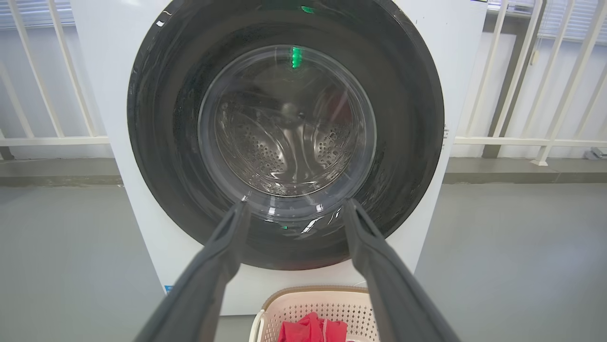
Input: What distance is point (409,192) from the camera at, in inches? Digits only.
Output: 14.7
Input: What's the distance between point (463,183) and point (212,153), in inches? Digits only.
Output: 52.1
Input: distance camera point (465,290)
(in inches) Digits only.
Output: 24.9
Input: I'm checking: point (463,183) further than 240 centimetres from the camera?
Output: No.
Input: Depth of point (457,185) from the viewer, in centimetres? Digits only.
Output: 122.5
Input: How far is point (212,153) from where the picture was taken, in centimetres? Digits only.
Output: 39.9
